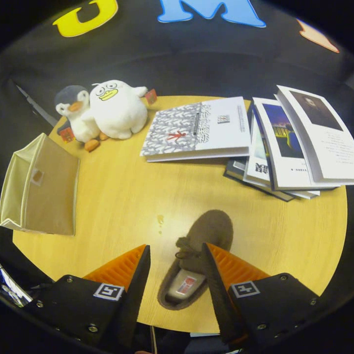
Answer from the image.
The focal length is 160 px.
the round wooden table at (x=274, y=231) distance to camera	26 centimeters.
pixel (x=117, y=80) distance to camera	34 centimeters.
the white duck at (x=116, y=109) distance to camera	34 centimeters.
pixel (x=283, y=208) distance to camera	27 centimeters.
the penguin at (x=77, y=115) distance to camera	34 centimeters.
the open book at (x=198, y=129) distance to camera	32 centimeters.
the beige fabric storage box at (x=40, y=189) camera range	26 centimeters.
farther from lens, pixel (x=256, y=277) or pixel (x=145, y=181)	Pixel (x=145, y=181).
